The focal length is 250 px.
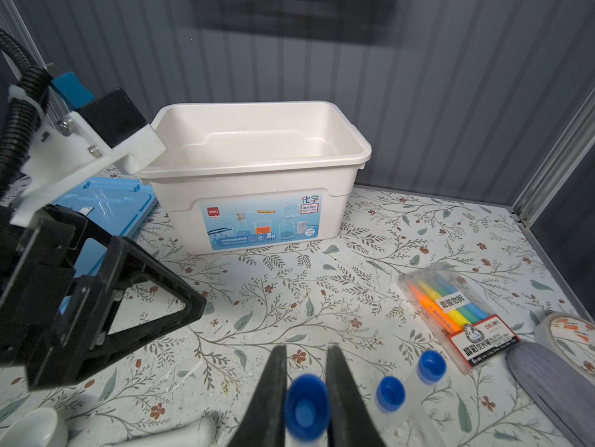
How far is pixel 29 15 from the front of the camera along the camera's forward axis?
558 mm

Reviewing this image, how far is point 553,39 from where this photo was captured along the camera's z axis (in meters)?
0.398

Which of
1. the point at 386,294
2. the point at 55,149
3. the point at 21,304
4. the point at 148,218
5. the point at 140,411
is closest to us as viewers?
the point at 21,304

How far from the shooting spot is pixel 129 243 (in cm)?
14.1

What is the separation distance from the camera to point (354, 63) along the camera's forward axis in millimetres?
483

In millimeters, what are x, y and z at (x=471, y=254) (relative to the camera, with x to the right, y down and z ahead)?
(322, 54, 449)

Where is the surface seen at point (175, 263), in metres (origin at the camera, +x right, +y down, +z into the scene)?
(-0.202, 0.062, 0.426)

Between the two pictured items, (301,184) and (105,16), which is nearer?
(301,184)

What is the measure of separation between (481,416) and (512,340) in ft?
0.340

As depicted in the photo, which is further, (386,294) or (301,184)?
(386,294)

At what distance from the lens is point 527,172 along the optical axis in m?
0.539

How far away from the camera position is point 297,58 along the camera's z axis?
1.642 ft

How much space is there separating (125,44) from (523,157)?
2.951ft

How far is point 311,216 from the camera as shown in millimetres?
415

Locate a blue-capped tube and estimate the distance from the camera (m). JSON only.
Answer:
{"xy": [307, 406], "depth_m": 0.072}

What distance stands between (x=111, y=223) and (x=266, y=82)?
0.405 meters

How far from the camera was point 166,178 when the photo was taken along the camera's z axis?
32.0 centimetres

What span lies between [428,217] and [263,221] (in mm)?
357
